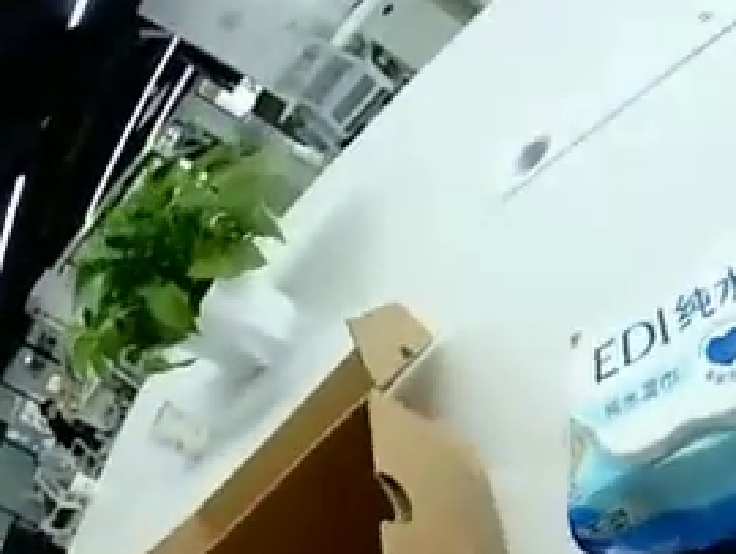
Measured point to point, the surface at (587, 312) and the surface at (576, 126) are 21 cm apart.
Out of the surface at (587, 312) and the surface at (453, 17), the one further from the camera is the surface at (453, 17).
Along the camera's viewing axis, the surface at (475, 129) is 66 cm out.
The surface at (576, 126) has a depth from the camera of 47 cm.
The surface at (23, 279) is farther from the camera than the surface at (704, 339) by 471 cm.
